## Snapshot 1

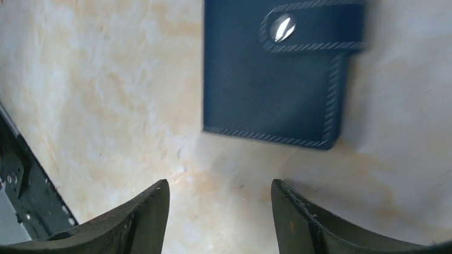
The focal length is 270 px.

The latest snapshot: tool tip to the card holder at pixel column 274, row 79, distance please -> 64 mm
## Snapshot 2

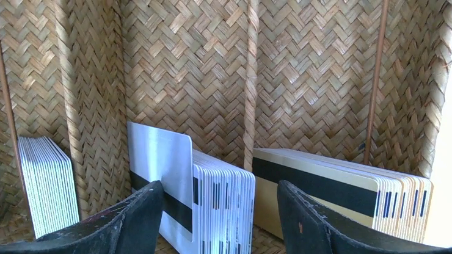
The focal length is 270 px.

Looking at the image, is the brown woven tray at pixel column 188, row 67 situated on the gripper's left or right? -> Left
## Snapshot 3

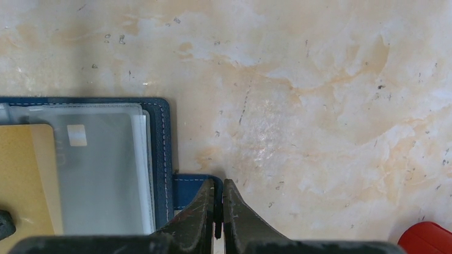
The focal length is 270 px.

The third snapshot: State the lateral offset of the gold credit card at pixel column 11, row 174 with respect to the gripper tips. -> 101 mm left
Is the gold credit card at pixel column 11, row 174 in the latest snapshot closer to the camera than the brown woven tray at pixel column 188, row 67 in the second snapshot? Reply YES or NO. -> YES
